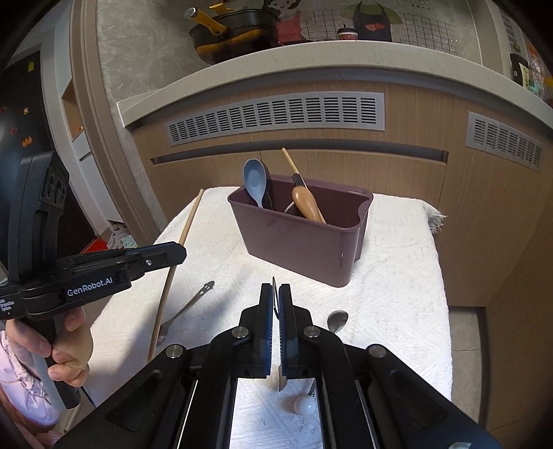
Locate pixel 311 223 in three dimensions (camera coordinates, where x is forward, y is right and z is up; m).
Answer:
(0.227, 0.039, 0.011)

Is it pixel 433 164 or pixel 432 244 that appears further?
pixel 433 164

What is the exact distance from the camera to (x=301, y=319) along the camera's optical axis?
91mm

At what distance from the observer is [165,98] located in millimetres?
435

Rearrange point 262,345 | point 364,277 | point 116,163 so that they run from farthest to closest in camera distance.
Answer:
1. point 116,163
2. point 364,277
3. point 262,345

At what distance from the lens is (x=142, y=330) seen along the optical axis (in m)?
0.255

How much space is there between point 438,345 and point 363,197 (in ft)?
0.702

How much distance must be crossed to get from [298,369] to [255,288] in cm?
23.4

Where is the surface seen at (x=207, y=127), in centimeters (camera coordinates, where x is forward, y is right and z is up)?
(48.9, -17.8, 28.1)

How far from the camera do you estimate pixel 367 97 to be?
32.0cm

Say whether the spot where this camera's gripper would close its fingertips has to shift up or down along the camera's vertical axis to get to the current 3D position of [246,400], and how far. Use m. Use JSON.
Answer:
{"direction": "down", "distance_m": 0.140}

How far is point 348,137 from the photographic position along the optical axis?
39.0 centimetres

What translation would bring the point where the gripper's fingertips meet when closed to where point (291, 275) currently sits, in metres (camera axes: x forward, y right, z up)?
(0.177, 0.023, -0.022)

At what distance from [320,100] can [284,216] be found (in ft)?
0.936

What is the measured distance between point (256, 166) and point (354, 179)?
0.815ft

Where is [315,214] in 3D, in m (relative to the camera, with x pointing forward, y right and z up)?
(0.275, 0.052, 0.027)

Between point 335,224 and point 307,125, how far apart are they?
24.2 centimetres

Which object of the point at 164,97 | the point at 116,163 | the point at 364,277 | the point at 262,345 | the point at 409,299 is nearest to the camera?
the point at 262,345

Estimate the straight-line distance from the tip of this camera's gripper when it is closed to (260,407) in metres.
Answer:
0.148

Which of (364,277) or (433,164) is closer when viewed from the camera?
(364,277)

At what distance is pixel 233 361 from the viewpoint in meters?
0.066

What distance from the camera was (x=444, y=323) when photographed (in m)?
0.190

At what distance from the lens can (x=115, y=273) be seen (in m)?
0.104

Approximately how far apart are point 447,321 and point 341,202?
0.729ft

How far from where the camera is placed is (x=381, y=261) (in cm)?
29.3

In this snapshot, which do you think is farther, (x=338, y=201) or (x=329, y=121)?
(x=329, y=121)

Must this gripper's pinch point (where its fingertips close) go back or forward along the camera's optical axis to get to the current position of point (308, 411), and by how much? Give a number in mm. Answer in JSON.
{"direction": "forward", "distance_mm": 21}
